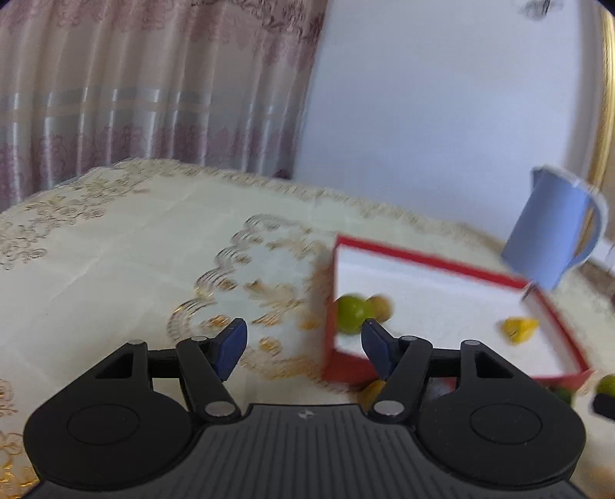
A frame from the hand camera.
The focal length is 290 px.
If the image centre were the origin and the x-axis pointed left, would the blue kettle at (543, 241)'s x value be positive or negative?
1. positive 2. negative
Answer:
2
If an editor dragged the two together until they overlapped, respecting occlusion by depth, which of the green round fruit at (355, 309) or the blue kettle at (543, 241) would get covered?
1. the blue kettle 2. the green round fruit
Answer:
1
A rope from the camera is just long enough to reach the green round fruit at (355, 309). Would it reach the blue kettle at (543, 241) too?
1. yes 2. no
Answer:
2
To nest the blue kettle at (543, 241) onto the green round fruit at (355, 309), which horizontal direction must the blue kettle at (543, 241) move as the camera sees it: right or left?
1. left 2. right
Answer:
1
